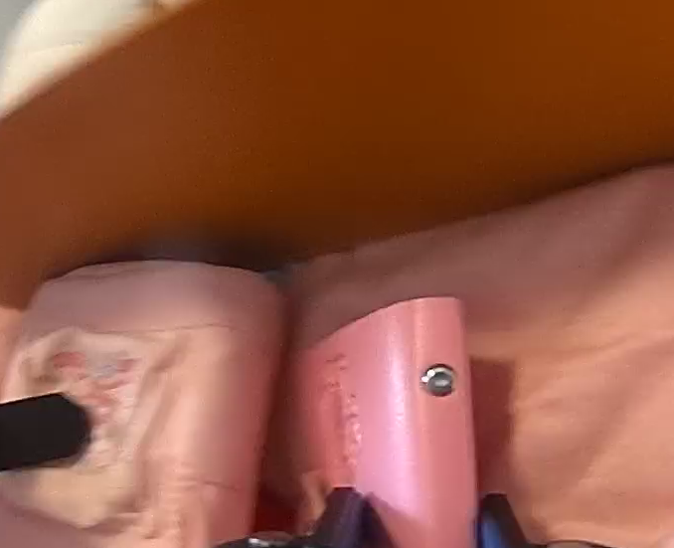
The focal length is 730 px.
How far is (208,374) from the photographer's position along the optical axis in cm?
18.4

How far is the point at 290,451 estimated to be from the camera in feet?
0.639

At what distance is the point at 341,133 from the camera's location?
0.154 m

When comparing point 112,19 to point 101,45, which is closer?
point 101,45

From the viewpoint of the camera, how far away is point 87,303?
0.209 meters

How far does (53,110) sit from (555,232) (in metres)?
0.116

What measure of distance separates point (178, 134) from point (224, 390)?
0.219 ft

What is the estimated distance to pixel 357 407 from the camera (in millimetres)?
144

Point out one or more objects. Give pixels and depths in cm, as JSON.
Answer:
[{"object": "pink leather case", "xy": [407, 400], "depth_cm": 13.1}, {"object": "pouch", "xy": [158, 380], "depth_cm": 18.7}, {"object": "orange box", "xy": [436, 62], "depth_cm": 12.9}]

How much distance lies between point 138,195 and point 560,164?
100 mm

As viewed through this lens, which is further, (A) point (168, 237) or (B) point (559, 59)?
(A) point (168, 237)

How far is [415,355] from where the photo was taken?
0.133 m

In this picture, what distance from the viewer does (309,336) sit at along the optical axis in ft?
0.708

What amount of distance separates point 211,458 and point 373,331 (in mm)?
63

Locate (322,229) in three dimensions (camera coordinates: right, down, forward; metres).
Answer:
(-0.004, -0.012, 0.204)

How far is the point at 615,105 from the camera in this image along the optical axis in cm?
14.1

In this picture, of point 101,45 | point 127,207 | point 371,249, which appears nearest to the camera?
point 101,45

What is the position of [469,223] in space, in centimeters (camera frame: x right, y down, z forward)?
(3.5, -1.4, 19.4)
